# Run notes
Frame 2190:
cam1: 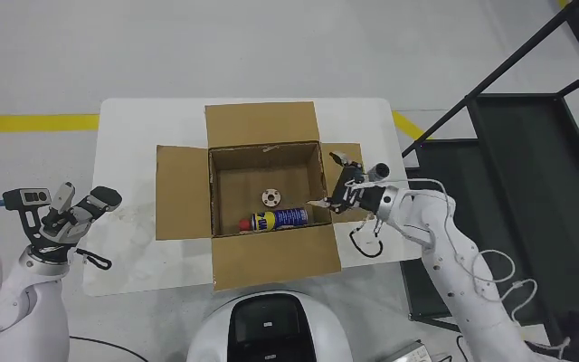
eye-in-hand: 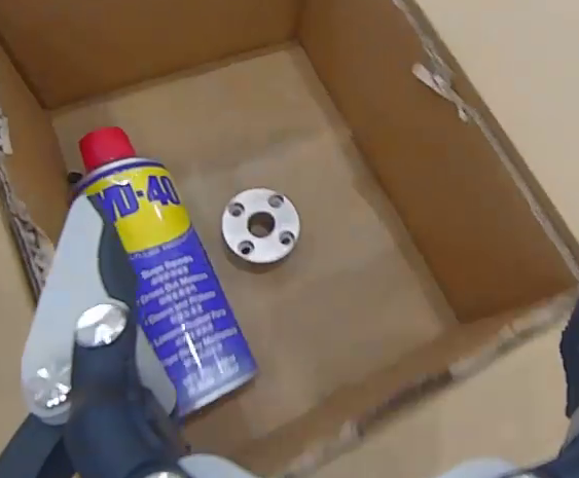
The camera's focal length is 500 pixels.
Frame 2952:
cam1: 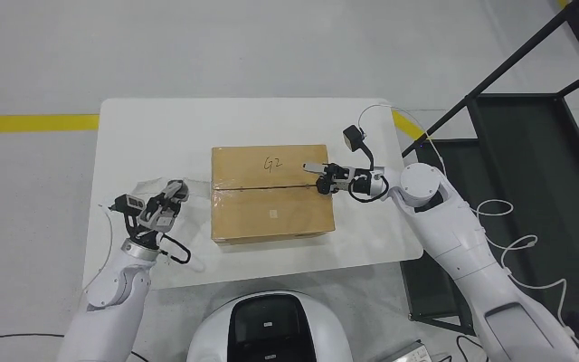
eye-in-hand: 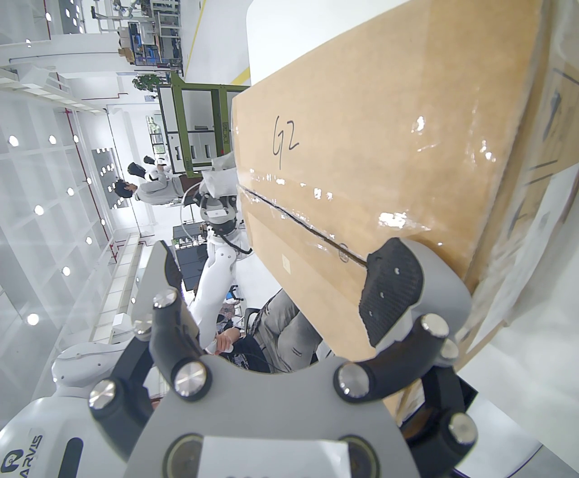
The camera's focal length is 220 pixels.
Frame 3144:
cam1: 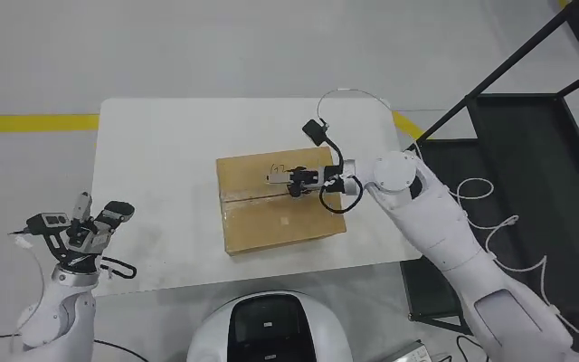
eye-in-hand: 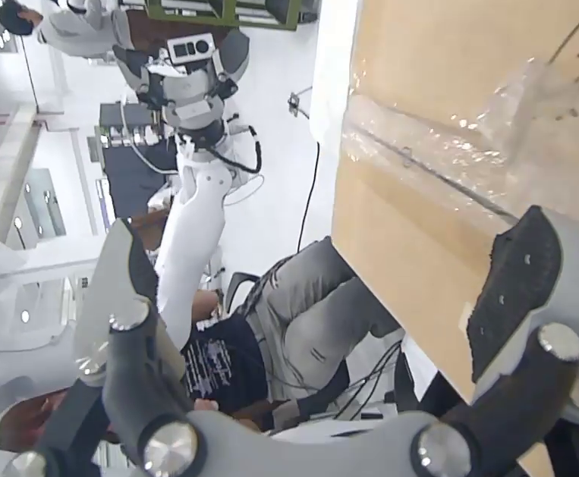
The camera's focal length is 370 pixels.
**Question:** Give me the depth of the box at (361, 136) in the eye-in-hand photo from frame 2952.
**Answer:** about 113 mm

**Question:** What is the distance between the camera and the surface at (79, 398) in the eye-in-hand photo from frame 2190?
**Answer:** about 81 mm

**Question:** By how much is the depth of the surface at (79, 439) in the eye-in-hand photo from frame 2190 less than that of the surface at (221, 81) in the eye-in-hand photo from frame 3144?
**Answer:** 338 mm

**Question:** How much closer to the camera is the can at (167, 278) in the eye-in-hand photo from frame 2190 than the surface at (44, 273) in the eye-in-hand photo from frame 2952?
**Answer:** 3518 mm

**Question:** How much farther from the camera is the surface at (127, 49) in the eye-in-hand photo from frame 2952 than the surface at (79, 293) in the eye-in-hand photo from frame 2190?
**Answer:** 4414 mm

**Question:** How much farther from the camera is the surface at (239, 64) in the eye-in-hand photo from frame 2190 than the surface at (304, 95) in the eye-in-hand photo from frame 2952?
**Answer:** 279 mm

